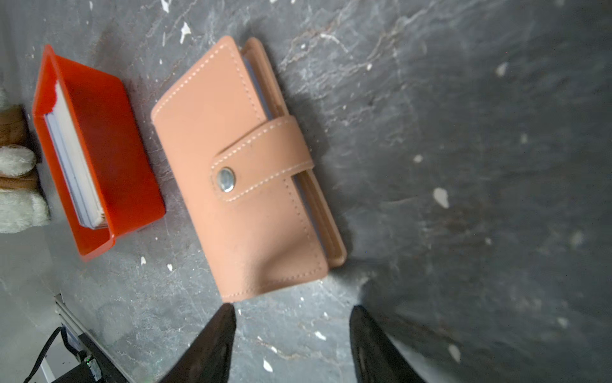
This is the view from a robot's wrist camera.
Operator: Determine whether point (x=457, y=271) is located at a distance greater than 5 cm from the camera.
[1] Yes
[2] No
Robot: 1
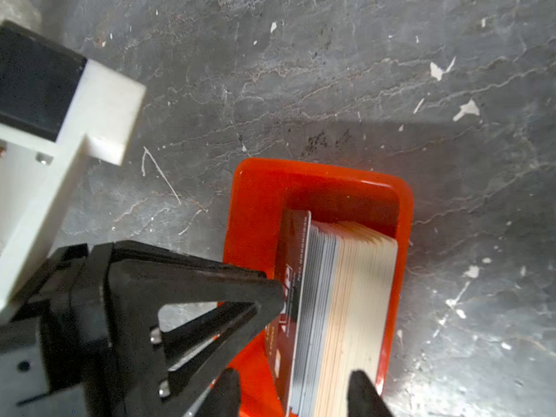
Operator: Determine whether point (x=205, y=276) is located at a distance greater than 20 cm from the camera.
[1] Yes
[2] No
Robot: 2
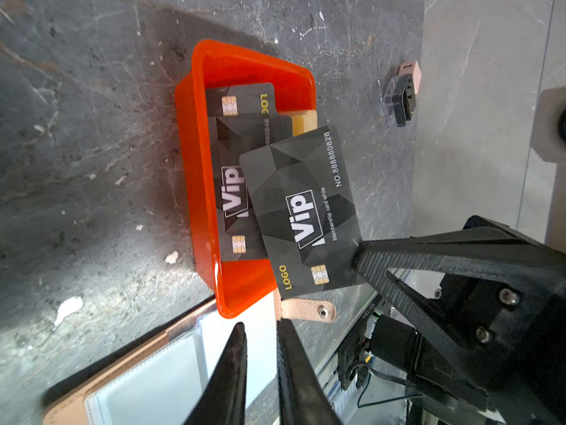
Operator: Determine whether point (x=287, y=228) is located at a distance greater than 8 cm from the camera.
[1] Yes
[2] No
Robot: 1
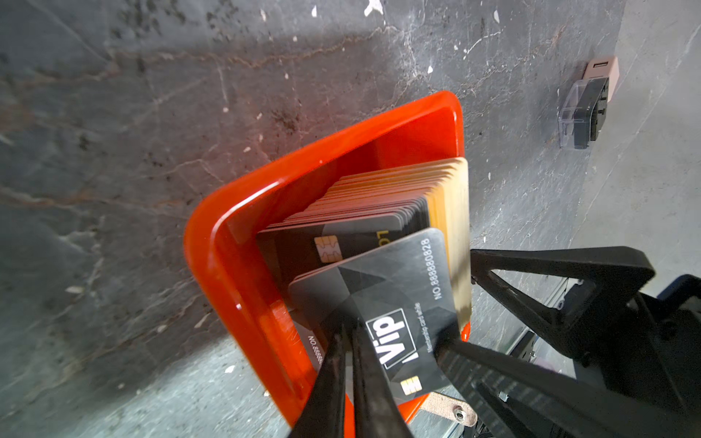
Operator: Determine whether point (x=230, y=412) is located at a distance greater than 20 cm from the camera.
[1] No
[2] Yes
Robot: 1
